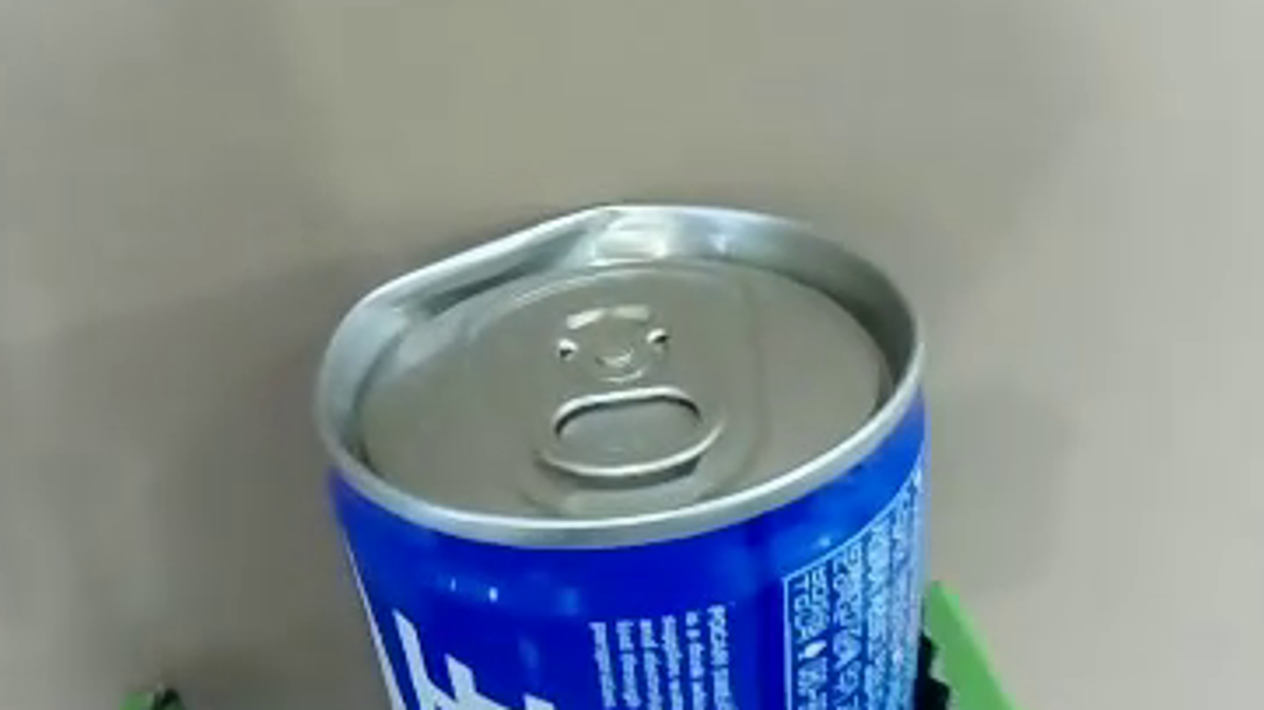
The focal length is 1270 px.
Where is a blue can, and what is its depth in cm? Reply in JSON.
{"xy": [621, 435], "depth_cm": 10.0}
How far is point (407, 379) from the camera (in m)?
0.11
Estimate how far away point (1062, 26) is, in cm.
12.7
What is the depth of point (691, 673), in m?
0.10
